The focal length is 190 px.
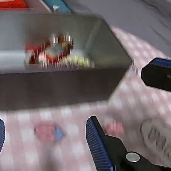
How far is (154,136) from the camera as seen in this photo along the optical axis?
0.231 m

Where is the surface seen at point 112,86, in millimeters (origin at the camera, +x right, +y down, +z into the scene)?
(31, 1, 215)

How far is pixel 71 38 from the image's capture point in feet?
0.841

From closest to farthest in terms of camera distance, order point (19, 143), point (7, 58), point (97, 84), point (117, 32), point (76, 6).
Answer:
point (19, 143) → point (97, 84) → point (7, 58) → point (117, 32) → point (76, 6)

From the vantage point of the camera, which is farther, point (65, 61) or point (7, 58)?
point (65, 61)

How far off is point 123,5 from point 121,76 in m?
0.924

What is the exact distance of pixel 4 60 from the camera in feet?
0.743

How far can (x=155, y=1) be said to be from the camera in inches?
48.40

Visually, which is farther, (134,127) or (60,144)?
(134,127)

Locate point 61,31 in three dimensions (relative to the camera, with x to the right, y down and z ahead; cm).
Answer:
(-3.0, -7.0, 24.2)

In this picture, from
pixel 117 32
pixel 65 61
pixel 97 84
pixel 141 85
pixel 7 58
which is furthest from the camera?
pixel 117 32

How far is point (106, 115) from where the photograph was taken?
22.8 cm

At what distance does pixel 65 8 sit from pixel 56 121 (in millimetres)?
852

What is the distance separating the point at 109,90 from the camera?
22.1cm

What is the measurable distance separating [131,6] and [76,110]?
0.975 meters

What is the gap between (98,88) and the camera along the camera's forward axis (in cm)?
20.7

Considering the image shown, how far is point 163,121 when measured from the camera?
25.2 centimetres

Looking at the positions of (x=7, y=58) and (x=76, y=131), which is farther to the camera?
(x=7, y=58)

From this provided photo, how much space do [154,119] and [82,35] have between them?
154 millimetres

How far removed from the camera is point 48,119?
0.198m

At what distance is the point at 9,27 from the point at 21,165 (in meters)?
0.156

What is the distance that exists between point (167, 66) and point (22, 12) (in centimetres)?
16.3

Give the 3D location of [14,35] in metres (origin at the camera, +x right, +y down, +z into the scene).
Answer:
(-0.087, -0.062, 0.219)
